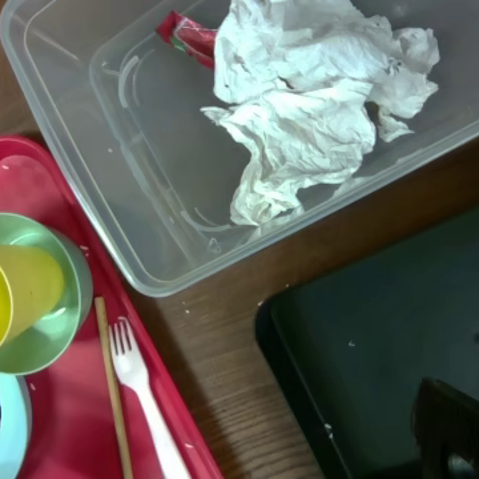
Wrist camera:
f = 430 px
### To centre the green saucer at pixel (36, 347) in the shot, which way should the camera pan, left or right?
Left.

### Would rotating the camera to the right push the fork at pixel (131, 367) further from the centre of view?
Yes.

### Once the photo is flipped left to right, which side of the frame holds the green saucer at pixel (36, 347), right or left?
Right.

